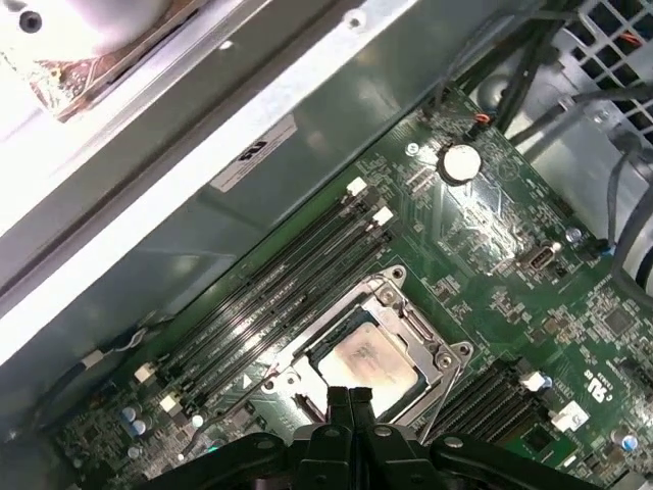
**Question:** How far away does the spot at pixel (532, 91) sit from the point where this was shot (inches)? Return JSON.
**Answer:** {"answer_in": 9.5}

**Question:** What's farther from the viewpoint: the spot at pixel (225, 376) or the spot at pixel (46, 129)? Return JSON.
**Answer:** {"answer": "spot at pixel (46, 129)"}

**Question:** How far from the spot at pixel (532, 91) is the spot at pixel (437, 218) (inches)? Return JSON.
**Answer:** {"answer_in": 4.0}

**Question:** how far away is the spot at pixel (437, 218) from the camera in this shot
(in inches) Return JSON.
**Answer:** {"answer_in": 8.8}

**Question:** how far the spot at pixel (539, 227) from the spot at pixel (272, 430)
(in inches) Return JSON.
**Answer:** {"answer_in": 7.3}

